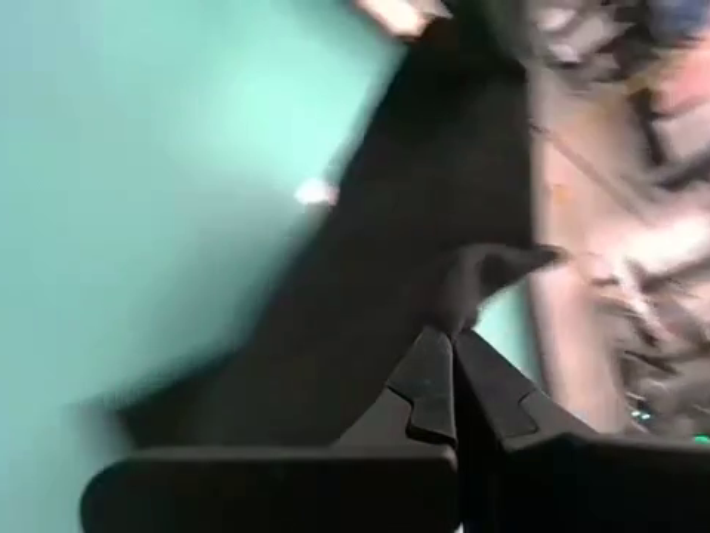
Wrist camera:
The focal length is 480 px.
Say how far the surface at (642, 128) is from the surface at (525, 399). Answer in cm. Leave out the unit. 434
Is the surface at (642, 128) nearer the camera than the surface at (525, 399) is? (yes/no) No.
What distance separates the surface at (147, 151) from the camera, in cm? Leave out the unit. 30
depth of the surface at (77, 138)
Answer in cm. Leave out the unit. 28
what depth is the surface at (645, 394) at
Answer in cm. Leave out the unit. 253
In this image, is the surface at (571, 370) over 120 centimeters away from the camera? (yes/no) Yes.
Camera-to-surface at (250, 305) range, in cm? Leave out the unit. 30
